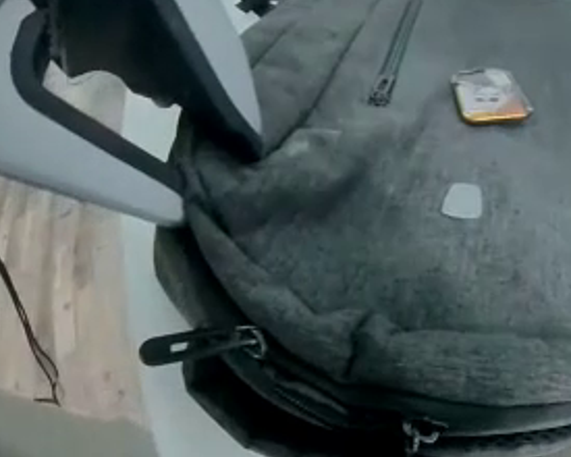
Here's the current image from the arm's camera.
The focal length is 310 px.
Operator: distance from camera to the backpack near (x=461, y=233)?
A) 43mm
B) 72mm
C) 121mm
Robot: C) 121mm
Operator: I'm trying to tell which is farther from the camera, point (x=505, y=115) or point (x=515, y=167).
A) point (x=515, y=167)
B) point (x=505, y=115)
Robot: B) point (x=505, y=115)
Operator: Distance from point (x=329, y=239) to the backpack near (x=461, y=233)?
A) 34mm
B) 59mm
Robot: B) 59mm
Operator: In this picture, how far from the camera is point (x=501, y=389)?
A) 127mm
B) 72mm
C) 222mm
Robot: B) 72mm
